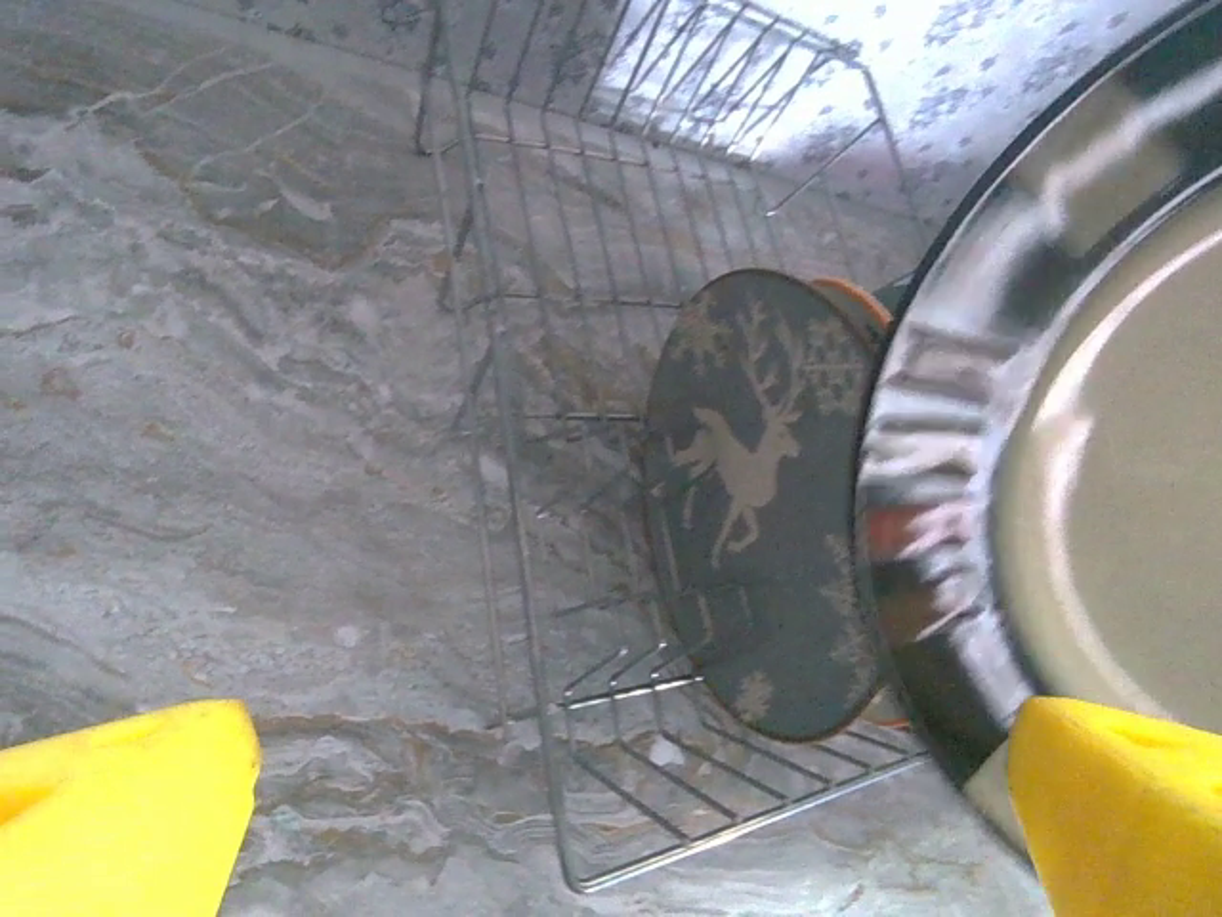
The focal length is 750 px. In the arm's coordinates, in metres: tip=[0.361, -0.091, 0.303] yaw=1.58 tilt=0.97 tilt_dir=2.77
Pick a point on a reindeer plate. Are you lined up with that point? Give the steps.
Reindeer plate: pixel (755, 507)
Where the gripper would land if it went straight down: (315, 780)
Offset right in the picture: about 0.168 m
Offset up in the picture: about 0.123 m
Picture right, in the arm's axes = (cos(yaw), sin(yaw)) = (cos(1.58), sin(1.58)) = (-0.009, 1.000)
Picture up, in the arm's axes = (-sin(yaw), cos(yaw)) = (-1.000, -0.009)
Move = offset right * picture right + offset up * picture up = 0.168 * (-0.009, 1.000) + 0.123 * (-1.000, -0.009) = (-0.125, 0.167) m
Target = tip + move = (0.361, -0.091) + (-0.125, 0.167) = (0.236, 0.076) m
Length of the move = sqrt((-0.125)^2 + 0.167^2) = 0.209 m
Lined up (within 0.02 m)? 0.209 >= 0.02, so no
